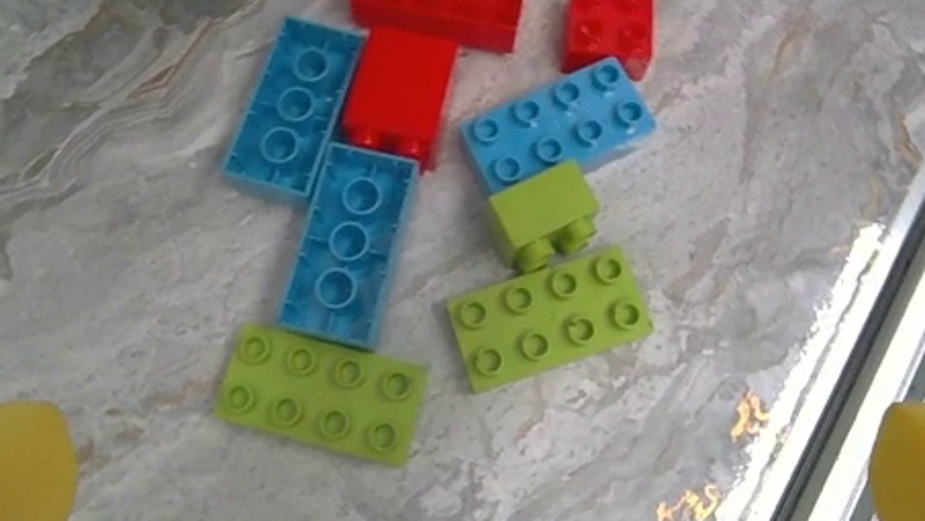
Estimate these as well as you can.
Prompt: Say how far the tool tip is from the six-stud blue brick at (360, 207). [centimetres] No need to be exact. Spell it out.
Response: nineteen centimetres

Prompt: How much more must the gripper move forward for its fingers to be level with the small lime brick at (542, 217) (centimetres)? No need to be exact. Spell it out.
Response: fifteen centimetres

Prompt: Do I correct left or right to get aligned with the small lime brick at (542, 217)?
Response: right

